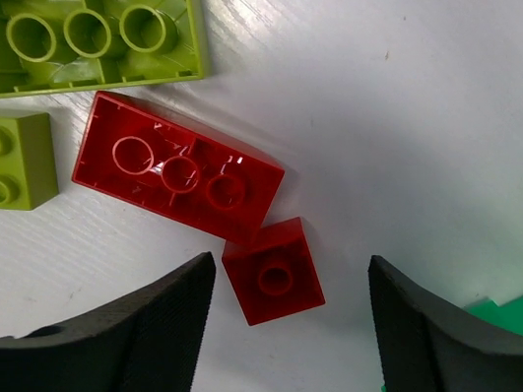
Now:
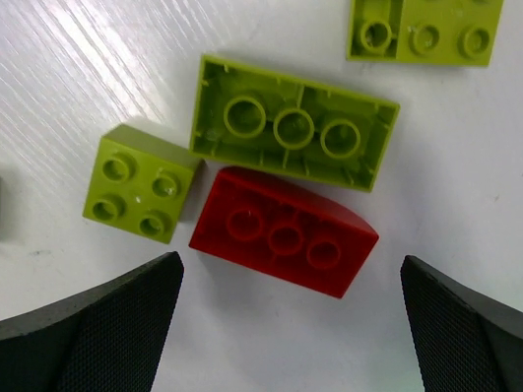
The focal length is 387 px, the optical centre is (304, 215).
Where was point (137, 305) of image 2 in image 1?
on the gripper
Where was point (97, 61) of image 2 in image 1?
out of view
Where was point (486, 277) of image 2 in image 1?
[416, 156]
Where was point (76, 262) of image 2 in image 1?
out of view
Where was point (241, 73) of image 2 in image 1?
out of view
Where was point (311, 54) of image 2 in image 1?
out of view
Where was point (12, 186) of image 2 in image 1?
out of view
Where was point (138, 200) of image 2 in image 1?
out of view
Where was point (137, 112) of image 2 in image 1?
out of view
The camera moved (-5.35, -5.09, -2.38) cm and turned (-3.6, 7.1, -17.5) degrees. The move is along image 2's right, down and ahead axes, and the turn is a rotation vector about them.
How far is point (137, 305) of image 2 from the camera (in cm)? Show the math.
In image 1: it moves with the camera, so can't triangulate
Depth by eye ≈ 11.2 cm
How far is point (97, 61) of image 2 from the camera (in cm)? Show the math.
In image 1: out of view, so can't triangulate
Depth by eye ≈ 13.0 cm
